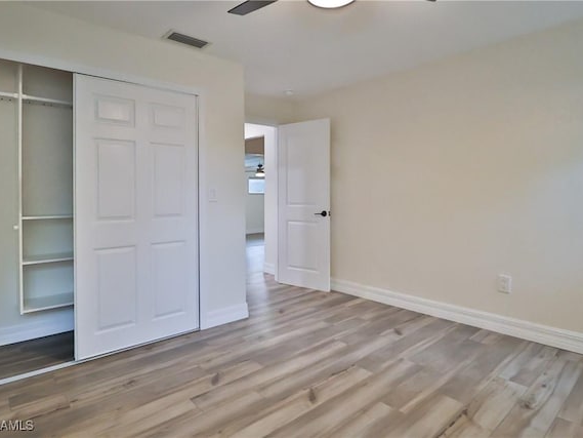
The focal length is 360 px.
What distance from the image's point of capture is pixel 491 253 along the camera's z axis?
3166 mm

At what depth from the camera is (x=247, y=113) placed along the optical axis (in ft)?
14.4

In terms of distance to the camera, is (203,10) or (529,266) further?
(529,266)

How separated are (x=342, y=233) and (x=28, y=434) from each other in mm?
3377

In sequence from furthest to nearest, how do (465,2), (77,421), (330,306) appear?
(330,306)
(465,2)
(77,421)

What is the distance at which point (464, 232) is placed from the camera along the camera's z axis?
333 centimetres

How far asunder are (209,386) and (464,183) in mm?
2707

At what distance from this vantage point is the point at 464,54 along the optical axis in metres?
3.24

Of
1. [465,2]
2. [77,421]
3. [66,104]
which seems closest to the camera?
[77,421]

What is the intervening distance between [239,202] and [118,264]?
1.18m

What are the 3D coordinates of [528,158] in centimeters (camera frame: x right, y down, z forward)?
(190, -49, 292)

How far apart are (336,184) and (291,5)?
236 centimetres

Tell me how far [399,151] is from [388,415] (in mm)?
2627

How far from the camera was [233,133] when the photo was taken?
3.39 m

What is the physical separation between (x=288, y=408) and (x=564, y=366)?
1957mm

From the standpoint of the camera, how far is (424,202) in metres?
3.61

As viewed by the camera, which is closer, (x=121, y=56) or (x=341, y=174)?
(x=121, y=56)

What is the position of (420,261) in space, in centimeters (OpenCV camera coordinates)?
(131, 43, 367)

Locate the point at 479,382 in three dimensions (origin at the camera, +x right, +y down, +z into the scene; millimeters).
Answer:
(1186, 1030, 2294)

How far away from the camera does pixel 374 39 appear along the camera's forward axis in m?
2.90

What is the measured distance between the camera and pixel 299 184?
4.61 meters

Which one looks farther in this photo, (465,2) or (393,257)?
(393,257)

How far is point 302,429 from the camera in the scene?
183 cm
